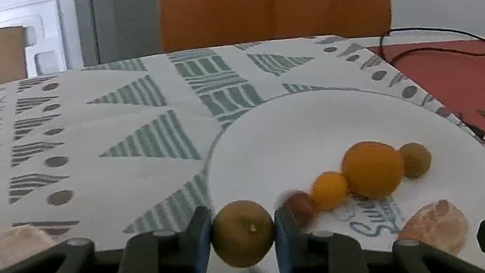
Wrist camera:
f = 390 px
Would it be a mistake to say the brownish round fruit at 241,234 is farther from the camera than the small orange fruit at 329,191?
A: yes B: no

A

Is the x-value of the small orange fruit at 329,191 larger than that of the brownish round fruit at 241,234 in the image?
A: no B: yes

B

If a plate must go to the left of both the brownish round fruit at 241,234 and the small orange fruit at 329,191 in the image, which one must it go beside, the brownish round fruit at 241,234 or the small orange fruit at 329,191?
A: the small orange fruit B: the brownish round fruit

B

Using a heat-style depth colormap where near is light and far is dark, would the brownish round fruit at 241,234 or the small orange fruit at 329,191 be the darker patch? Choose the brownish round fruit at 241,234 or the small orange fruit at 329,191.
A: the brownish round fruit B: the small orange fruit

B

